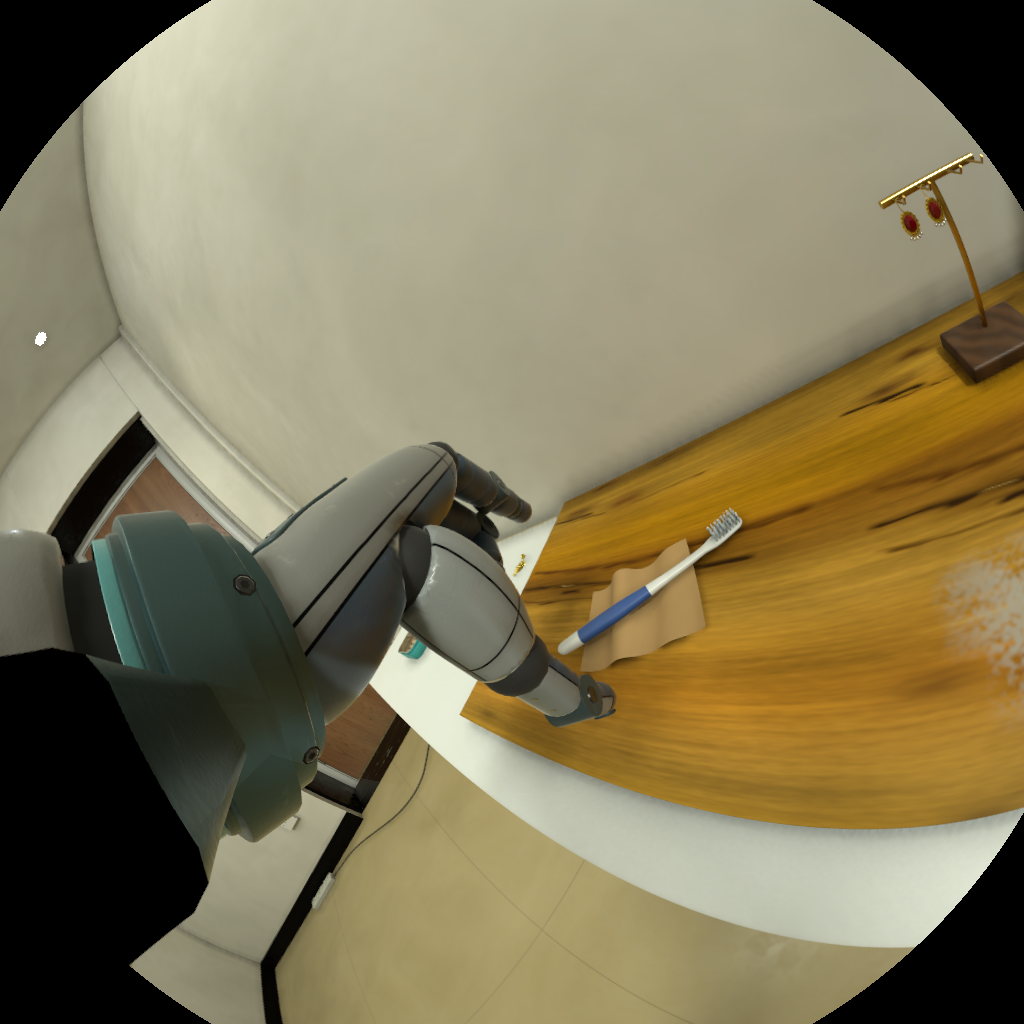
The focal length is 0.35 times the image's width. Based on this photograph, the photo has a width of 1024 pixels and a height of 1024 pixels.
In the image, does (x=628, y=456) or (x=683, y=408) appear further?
(x=628, y=456)

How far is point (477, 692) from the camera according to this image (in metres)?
0.391

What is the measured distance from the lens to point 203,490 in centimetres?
122.8

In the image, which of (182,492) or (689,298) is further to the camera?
(182,492)

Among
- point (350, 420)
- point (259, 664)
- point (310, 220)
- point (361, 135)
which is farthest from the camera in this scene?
point (350, 420)

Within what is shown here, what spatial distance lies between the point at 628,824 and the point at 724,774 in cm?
7.9

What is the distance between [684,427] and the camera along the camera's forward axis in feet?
1.203

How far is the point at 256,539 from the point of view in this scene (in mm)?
1329

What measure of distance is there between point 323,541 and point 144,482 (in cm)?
233.0

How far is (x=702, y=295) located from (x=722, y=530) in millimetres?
208

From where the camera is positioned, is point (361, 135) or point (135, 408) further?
point (135, 408)

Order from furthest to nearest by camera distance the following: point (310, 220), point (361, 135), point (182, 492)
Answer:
1. point (182, 492)
2. point (310, 220)
3. point (361, 135)

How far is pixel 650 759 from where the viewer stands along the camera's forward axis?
6.86 inches

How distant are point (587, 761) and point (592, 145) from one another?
48.1cm

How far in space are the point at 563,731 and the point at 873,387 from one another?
385mm

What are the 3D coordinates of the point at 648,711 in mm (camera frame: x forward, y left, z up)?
(203, -92, -134)

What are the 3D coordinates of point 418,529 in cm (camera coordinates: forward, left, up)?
(8.8, 2.4, -0.4)

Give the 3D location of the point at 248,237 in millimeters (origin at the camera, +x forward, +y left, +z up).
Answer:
(359, 446, 465)

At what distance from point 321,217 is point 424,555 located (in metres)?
0.514

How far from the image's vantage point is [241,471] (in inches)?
52.00

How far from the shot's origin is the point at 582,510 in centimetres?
49.6

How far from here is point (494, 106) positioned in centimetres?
16.6

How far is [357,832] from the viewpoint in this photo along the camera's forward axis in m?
1.066
